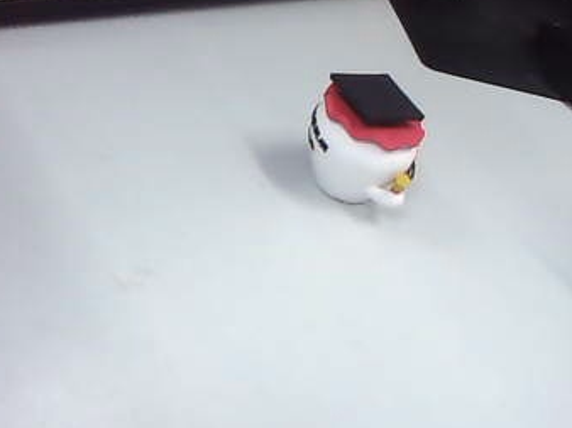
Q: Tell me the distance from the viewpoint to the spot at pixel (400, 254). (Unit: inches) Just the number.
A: 14.3
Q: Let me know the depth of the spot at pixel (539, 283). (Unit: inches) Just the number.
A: 14.9
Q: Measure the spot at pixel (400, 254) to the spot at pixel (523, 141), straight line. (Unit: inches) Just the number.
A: 7.2
